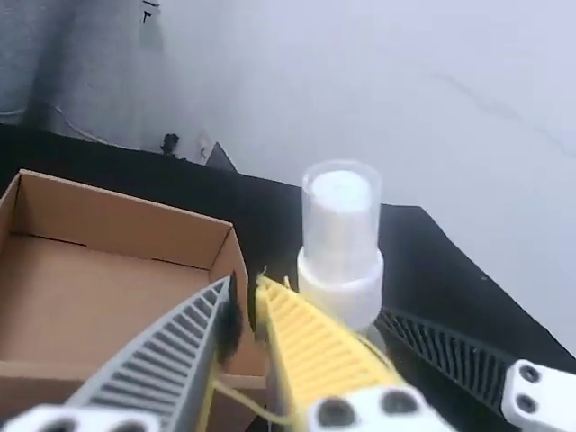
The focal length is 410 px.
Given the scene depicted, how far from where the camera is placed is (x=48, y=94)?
0.611 m

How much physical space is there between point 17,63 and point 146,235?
0.402m

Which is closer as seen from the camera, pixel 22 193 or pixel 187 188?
pixel 22 193

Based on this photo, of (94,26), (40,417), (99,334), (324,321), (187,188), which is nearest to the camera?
(40,417)

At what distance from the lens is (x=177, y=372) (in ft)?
0.285

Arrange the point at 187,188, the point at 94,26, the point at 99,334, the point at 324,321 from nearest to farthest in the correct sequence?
the point at 324,321 → the point at 99,334 → the point at 187,188 → the point at 94,26

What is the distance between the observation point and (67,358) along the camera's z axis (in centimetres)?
24.6

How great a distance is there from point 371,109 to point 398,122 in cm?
6.9

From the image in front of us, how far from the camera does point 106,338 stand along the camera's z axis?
26.9 centimetres

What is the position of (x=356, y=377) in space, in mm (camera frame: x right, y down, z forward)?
(16, 34, 84)

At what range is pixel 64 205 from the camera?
304 millimetres

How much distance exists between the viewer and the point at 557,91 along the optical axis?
1.865 ft

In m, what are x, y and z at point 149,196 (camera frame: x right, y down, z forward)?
(-0.135, -0.015, 0.427)

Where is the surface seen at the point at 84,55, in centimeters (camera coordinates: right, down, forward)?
(-28.4, -22.6, 59.6)

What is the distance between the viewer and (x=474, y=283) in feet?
2.017

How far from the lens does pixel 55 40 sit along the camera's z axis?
1.878ft

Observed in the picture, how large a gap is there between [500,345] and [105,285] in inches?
17.98

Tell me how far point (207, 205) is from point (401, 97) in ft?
1.632

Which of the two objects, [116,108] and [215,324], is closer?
[215,324]

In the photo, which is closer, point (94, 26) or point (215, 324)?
point (215, 324)

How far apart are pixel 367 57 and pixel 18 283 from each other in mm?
748

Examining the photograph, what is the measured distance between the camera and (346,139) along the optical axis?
892mm

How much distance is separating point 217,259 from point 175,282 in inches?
1.62
